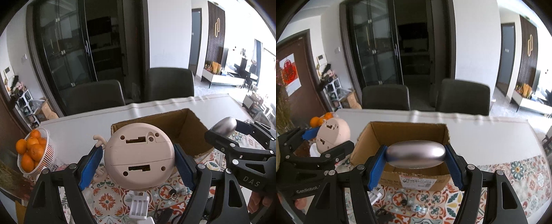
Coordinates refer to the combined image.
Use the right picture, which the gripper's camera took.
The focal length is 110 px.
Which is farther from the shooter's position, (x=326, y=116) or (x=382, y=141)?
(x=326, y=116)

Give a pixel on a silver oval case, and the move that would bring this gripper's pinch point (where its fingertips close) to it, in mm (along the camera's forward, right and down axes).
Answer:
(416,156), offset (-35, -1, -2)

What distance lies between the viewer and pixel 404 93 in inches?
23.87

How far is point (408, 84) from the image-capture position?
8.964ft

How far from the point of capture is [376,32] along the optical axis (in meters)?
1.017

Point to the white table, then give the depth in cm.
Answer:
(483, 134), 41.8 cm

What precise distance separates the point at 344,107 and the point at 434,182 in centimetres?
202.0

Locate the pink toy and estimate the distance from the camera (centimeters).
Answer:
(331, 134), 11.6 centimeters

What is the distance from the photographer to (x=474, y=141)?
39.6cm

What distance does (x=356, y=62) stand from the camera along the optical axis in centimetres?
133.6

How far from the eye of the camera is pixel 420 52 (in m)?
2.741

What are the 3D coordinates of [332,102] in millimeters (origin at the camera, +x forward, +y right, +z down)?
(1540, -1560, -306)

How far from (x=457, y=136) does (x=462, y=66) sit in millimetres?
1018

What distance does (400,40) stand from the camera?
2.584 m

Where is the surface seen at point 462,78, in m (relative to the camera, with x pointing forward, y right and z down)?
(1.173, 0.591, -0.504)

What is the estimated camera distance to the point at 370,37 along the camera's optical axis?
1065mm

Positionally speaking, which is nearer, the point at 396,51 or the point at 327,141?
the point at 327,141

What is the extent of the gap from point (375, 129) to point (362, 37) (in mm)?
1560

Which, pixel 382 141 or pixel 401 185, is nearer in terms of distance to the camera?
pixel 401 185

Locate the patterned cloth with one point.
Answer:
(517,174)

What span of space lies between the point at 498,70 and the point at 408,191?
3.781 metres
